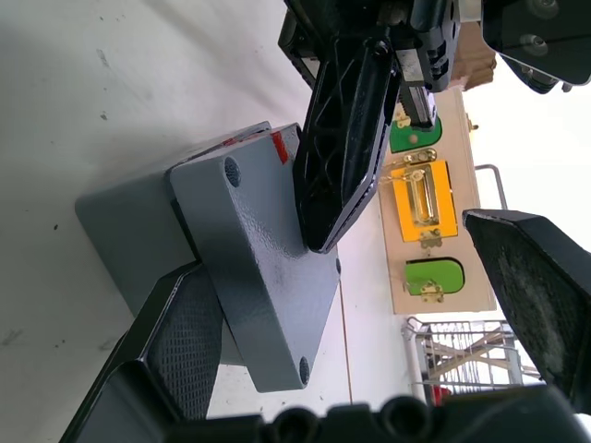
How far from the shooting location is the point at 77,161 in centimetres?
10.5

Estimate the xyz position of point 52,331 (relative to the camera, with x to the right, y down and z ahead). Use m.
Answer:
(-0.064, 0.029, 0.093)

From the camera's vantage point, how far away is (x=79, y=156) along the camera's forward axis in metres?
0.106

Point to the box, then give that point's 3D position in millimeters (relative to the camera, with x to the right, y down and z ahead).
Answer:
(138, 227), at (-44, 2, 100)

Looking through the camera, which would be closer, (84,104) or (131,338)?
(131,338)

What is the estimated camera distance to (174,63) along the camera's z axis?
152 millimetres

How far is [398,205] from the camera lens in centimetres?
46.8

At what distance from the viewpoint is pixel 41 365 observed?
0.090 metres

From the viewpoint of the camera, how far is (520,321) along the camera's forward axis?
0.078 meters

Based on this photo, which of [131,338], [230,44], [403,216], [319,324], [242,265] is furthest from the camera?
[403,216]

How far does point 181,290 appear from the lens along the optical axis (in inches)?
2.98

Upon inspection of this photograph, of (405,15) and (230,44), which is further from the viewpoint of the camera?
(230,44)

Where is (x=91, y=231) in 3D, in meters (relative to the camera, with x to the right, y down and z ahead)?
(-0.060, 0.003, 0.104)

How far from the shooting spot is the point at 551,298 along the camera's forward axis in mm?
66

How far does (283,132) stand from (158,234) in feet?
0.170

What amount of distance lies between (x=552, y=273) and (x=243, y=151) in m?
0.071

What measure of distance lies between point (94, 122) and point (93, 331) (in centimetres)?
6.4

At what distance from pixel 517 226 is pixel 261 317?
63 mm
